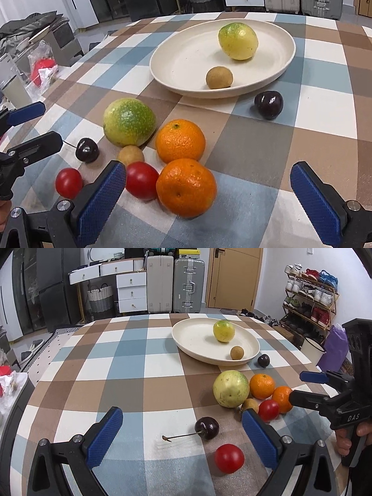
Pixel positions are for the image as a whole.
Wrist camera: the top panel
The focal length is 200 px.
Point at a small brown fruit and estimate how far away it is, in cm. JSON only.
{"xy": [219, 77], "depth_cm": 20.7}
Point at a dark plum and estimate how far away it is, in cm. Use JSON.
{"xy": [268, 104], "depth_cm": 17.6}
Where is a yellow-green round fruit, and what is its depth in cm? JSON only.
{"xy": [237, 41], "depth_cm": 23.9}
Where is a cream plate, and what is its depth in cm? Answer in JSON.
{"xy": [179, 65], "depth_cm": 28.3}
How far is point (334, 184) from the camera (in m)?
0.12
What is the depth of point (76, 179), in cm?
15.1
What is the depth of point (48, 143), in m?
0.12
